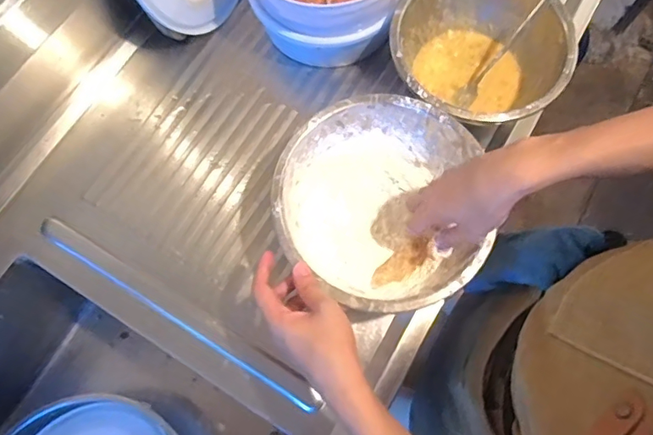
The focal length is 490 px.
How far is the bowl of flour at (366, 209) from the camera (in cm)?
55.8
